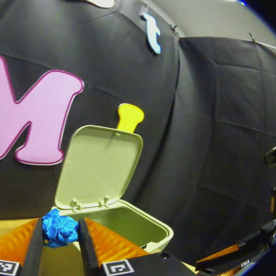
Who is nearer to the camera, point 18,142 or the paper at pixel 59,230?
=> The paper at pixel 59,230
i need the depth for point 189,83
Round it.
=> 98 cm
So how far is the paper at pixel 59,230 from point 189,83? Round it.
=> 106 cm
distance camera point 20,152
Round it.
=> 35 cm
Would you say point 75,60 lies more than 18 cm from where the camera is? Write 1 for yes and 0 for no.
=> 1
